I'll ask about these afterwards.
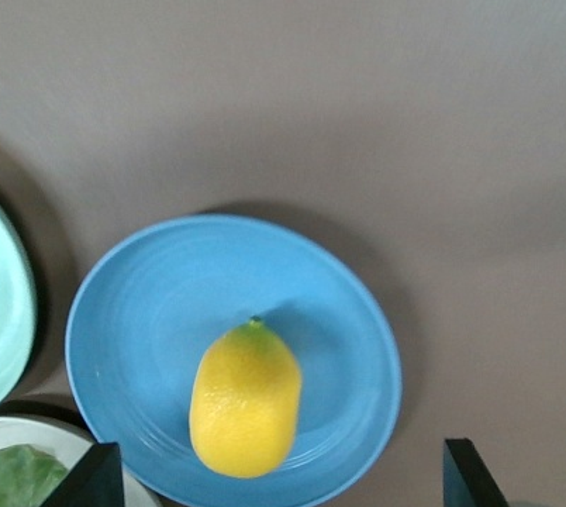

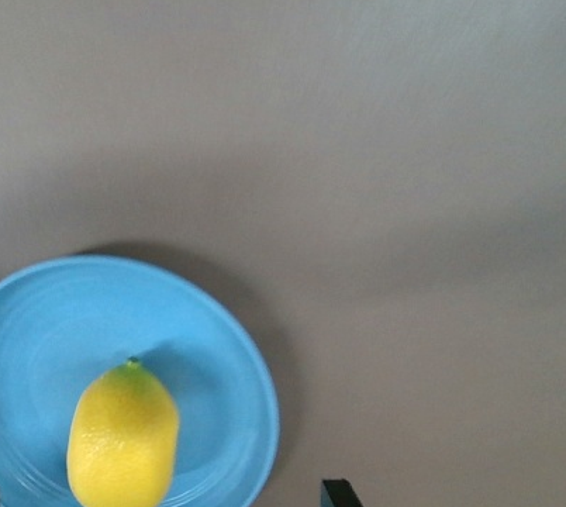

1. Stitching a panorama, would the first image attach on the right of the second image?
no
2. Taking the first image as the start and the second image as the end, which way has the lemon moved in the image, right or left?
left
